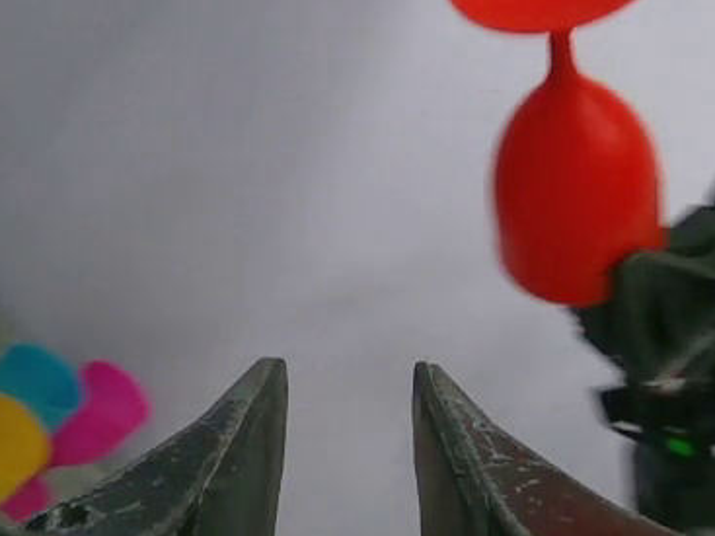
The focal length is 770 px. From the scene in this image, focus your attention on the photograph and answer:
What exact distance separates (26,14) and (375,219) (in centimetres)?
43.4

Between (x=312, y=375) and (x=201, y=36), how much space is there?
43.0 centimetres

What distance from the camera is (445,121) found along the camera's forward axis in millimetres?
849

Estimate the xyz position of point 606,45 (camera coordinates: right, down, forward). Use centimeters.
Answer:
(26.7, -23.8, 81.8)

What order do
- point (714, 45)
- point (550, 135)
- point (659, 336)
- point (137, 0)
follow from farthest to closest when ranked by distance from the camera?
1. point (137, 0)
2. point (714, 45)
3. point (659, 336)
4. point (550, 135)

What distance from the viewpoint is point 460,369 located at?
2.819 feet

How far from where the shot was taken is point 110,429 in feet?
2.370

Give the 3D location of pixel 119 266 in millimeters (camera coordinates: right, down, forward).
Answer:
(-303, -2, 973)

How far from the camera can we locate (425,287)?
86.5 cm

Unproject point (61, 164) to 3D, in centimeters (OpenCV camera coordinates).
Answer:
(-38.6, -13.4, 99.2)

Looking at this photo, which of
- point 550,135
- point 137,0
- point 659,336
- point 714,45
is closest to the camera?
point 550,135

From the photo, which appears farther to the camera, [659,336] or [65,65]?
[65,65]

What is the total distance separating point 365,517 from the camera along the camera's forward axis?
0.899 meters

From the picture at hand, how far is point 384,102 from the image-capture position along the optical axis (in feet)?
2.843

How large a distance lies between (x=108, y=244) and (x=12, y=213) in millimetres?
155

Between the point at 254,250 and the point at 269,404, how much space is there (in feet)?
2.628

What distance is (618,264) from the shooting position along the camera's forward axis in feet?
1.153

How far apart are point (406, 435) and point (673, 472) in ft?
1.440

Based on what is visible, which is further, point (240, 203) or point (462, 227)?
point (240, 203)

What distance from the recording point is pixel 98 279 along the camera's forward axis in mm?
983

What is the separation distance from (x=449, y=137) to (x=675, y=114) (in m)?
0.240

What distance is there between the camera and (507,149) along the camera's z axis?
0.344m

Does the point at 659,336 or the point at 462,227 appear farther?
the point at 462,227
